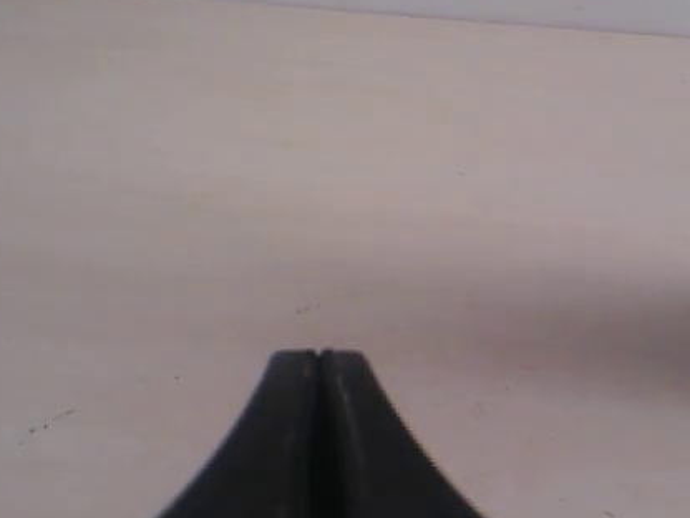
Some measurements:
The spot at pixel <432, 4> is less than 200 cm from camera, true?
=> Yes.
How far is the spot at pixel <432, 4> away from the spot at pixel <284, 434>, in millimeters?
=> Around 599 mm.
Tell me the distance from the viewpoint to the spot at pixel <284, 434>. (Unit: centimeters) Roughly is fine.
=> The depth is 9 cm.
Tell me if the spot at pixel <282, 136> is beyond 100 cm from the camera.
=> No.
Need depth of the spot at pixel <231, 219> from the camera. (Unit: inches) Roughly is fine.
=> The camera is 17 in from the spot at pixel <231, 219>.
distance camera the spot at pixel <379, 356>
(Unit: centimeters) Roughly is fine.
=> About 37 cm from the camera.
